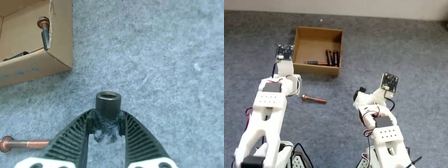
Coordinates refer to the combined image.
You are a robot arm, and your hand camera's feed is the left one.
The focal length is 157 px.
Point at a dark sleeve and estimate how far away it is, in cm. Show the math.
Pixel: (108, 104)
Opposite edges: (95, 104), (120, 106)
Apparent span = √((120 - 95)² + (106 - 104)²) = 25 px
Physical span ≈ 1.7 cm
Distance from the camera = focal length · physical span / apparent span = 157 · 1.7 / 25 = 10.7 cm
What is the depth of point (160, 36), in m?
0.183
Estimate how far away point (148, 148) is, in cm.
8.6
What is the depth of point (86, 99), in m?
0.191
